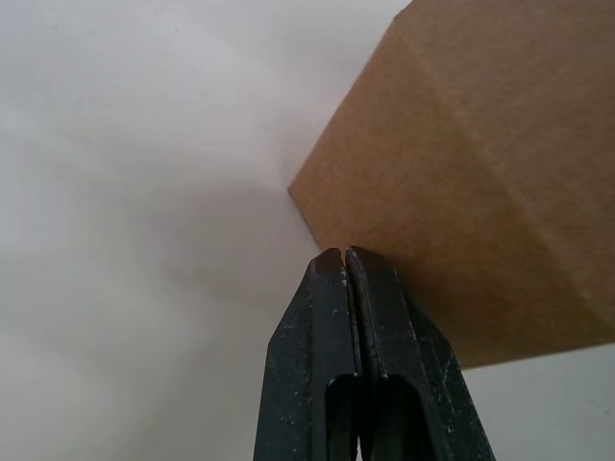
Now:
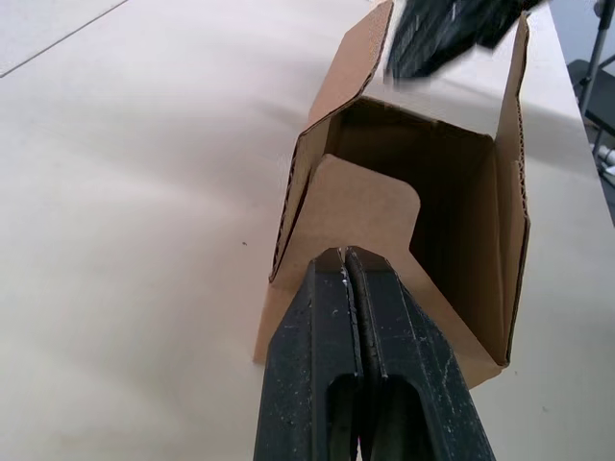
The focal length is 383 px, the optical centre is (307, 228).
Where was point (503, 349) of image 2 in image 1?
on the gripper
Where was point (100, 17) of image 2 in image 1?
out of view
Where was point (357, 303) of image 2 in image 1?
on the gripper
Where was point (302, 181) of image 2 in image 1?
moved
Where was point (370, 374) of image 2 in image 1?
on the gripper
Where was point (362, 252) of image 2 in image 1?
on the gripper
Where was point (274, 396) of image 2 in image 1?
on the gripper
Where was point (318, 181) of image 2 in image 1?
moved
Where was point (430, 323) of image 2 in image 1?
on the gripper
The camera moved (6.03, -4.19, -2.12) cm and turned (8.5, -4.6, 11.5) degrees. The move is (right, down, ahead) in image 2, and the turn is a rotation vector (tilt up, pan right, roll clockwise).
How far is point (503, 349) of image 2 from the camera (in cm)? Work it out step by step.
In image 1: it moves with the camera, so can't triangulate
Depth by eye ≈ 9.5 cm
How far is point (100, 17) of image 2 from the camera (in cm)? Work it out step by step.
In image 1: out of view, so can't triangulate
Depth by eye ≈ 28.3 cm
